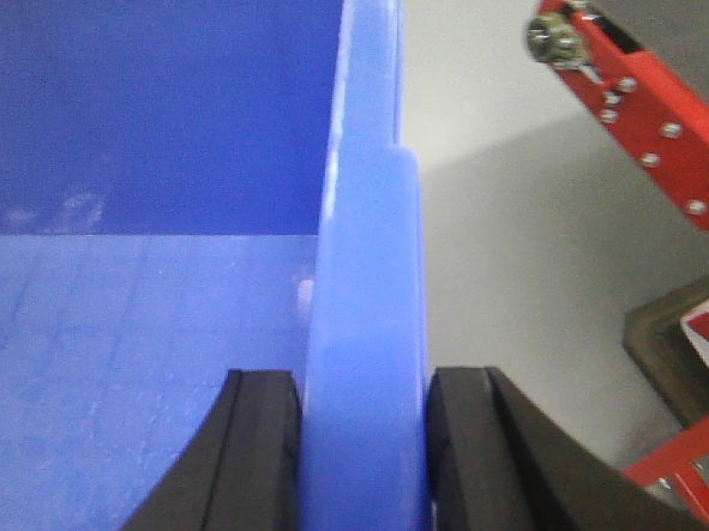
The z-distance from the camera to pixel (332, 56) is 242 mm.
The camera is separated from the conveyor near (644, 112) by 651 mm.
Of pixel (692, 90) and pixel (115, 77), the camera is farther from pixel (692, 90).
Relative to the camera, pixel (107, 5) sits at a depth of 229 mm.
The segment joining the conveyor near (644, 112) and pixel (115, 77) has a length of 587 mm.
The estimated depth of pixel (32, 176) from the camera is 302 mm.
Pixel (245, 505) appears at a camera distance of 77 mm.
